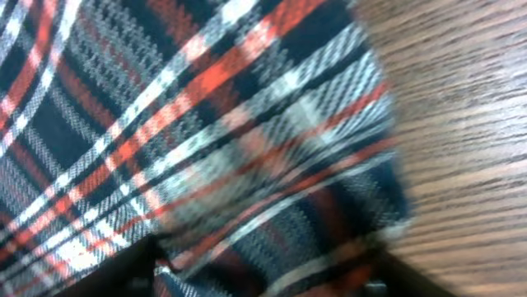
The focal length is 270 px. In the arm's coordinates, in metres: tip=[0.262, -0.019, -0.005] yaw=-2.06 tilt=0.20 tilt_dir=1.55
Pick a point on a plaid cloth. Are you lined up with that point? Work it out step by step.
Plaid cloth: pixel (196, 120)
Where the gripper would land: (260, 245)
Gap right in the picture ≈ -0.016 m
Gap up in the picture ≈ 0.051 m
Picture right, in the arm's axes = (cos(yaw), sin(yaw)) = (cos(-2.06), sin(-2.06)) = (-0.470, -0.883)
Picture up, in the arm's axes = (-sin(yaw), cos(yaw)) = (0.883, -0.470)
Move = gap right * picture right + gap up * picture up = -0.016 * (-0.470, -0.883) + 0.051 * (0.883, -0.470) = (0.053, -0.010) m
Target = tip + move = (0.262, -0.019) + (0.053, -0.010) = (0.315, -0.029) m
Distance to move = sqrt(0.053^2 + (-0.010)^2) = 0.054 m
Lined up (within 0.02 m)? 0.054 >= 0.02, so no
